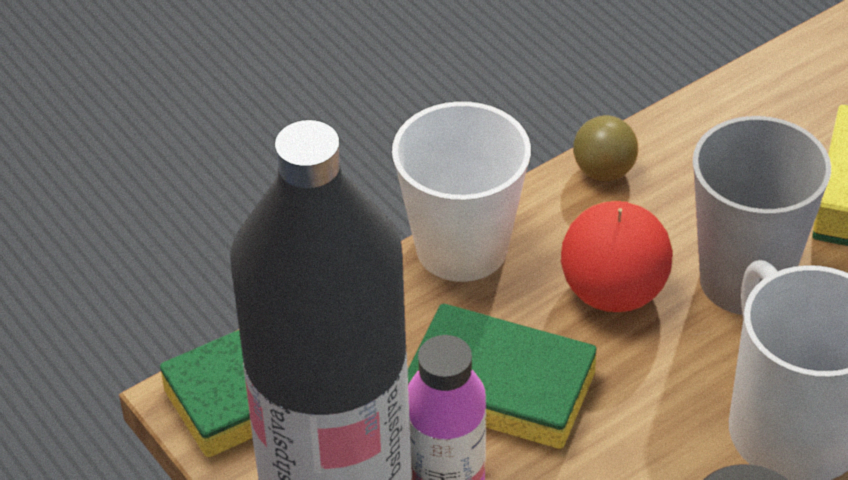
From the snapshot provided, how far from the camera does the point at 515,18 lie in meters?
2.625

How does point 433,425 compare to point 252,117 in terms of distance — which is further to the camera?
point 252,117

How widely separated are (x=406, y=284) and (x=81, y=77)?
1306mm

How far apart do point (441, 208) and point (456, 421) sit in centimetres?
17.1

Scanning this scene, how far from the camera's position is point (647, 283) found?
1.290m

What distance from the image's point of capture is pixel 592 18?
8.602 feet

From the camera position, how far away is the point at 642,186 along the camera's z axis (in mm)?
1404

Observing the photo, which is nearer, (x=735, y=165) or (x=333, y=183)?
(x=333, y=183)

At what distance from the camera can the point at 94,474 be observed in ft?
7.045

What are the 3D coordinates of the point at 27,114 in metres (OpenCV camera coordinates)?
(-0.484, -0.153, 2.520)

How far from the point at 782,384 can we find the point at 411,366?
23.1cm

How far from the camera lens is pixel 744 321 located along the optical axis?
1190 mm

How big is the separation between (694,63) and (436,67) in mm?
320

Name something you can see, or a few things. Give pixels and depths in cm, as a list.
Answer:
- mug [781, 395]: 118.1 cm
- bottle [322, 322]: 102.5 cm

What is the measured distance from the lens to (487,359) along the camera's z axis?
1.270m

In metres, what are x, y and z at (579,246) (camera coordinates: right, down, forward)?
(0.097, 0.004, 1.293)

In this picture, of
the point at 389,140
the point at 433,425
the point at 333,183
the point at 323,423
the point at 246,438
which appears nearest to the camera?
the point at 333,183

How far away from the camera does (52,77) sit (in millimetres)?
2565
